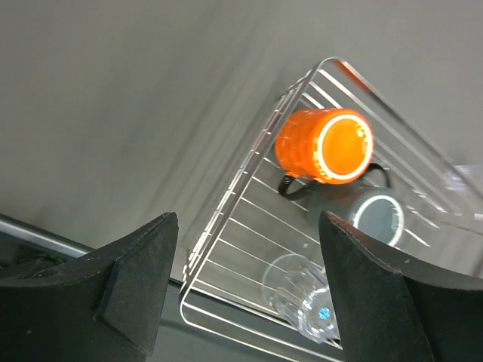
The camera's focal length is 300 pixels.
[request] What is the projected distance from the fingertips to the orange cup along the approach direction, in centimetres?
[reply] 14.5 centimetres or so.
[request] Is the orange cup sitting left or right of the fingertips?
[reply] From what I can see, right.
